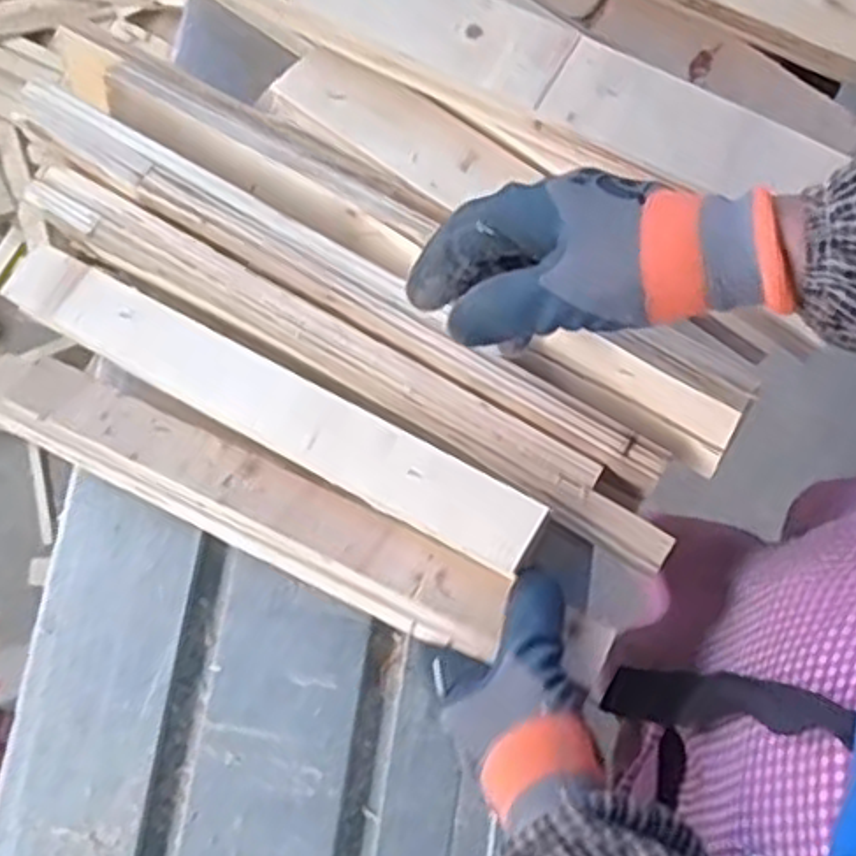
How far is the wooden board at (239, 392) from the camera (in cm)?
54.3
